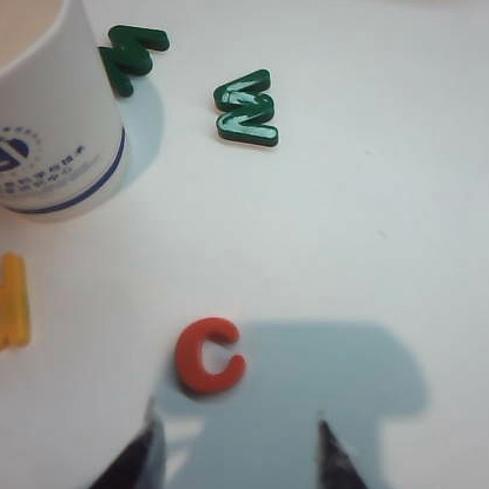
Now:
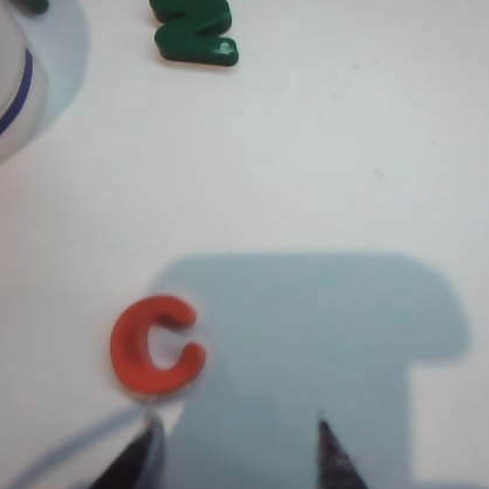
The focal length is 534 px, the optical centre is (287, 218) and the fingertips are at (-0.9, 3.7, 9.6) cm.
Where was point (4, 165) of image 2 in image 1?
[96, 211]
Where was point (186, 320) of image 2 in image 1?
[233, 337]
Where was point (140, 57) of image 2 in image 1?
[203, 136]
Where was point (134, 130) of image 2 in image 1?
[196, 191]
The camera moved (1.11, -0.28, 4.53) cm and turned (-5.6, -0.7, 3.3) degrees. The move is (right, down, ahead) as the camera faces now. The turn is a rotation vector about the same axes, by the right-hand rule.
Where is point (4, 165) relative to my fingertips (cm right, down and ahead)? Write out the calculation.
In image 1: (96, 211)
Lens distortion: small
Without the rotation = (96, 211) rotated by (5.6, 0.7, -3.3) degrees = (101, 170)
Shift in x = 101 - 4 = 97 px
Pixels from centre = 101 - 287 = -186 px
Depth = (focal length * move right - pixels from centre * move ahead) / shift = (534 * 1.11 - (-186) * 4.53) / 97 = (592.74 - (-842.58)) / 97 = 1435.32 / 97 = 14.8 cm
Right of the camera = (x - centre x) * depth / focal length = (4 - 287) * 14.8 / 534 = -7.8 cm
Down from the camera = (y - centre y) * depth / focal length = (165 - 218) * 14.8 / 534 = -1.5 cm
Offset = (right, down, depth) - fingertips = (-7.8, -1.5, 14.8) - (-0.9, 3.7, 9.6) = (-6.9, -5.2, 5.2) cm
Would the fingertips close on that exact spot? no
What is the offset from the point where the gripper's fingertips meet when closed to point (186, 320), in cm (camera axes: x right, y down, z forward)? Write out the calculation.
In image 1: (233, 337)
Lens distortion: small
Without the rotation = (233, 337) rotated by (5.6, 0.7, -3.3) degrees = (246, 286)
Shift in x = 246 - 186 = 60 px
Pixels from centre = 246 - 287 = -41 px
Depth = (focal length * move right - pixels from centre * move ahead) / shift = (534 * 1.11 - (-41) * 4.53) / 60 = (592.74 - (-185.73)) / 60 = 778.47 / 60 = 13.0 cm
Right of the camera = (x - centre x) * depth / focal length = (186 - 287) * 13.0 / 534 = -2.5 cm
Down from the camera = (y - centre y) * depth / focal length = (320 - 218) * 13.0 / 534 = 2.5 cm
Offset = (right, down, depth) - fingertips = (-2.5, 2.5, 13.0) - (-0.9, 3.7, 9.6) = (-1.6, -1.2, 3.4) cm
Would the fingertips close on that exact spot? no
